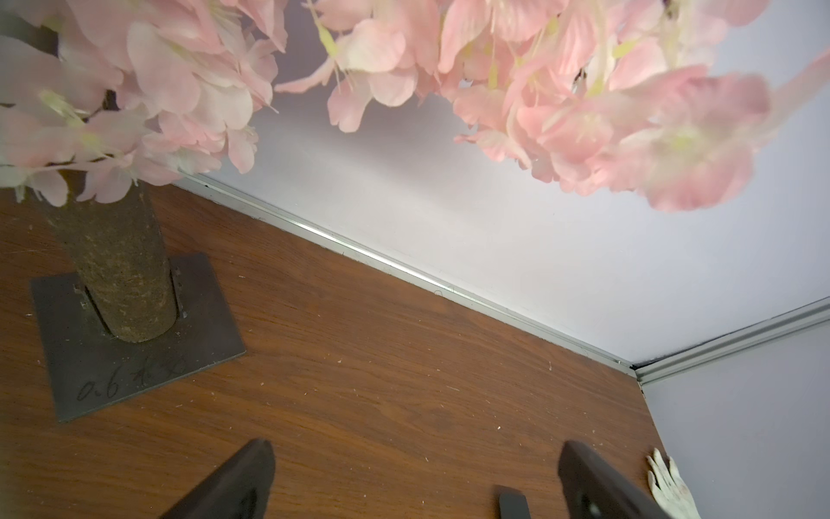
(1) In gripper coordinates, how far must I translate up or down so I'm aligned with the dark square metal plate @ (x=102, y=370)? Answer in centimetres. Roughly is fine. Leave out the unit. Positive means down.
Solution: 11
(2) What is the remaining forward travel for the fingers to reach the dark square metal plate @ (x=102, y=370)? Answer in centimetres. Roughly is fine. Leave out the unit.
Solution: 14
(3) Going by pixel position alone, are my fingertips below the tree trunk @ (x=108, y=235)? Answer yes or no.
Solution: Yes.
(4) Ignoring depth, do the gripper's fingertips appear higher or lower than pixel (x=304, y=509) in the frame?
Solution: Higher.
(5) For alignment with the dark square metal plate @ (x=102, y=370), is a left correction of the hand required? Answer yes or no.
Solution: Yes.
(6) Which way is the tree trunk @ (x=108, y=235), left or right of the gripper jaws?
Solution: left
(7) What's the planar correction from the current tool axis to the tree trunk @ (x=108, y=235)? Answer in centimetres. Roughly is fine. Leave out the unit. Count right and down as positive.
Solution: [-19, -3]
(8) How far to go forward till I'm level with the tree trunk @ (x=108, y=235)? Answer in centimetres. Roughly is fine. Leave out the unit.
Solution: 11
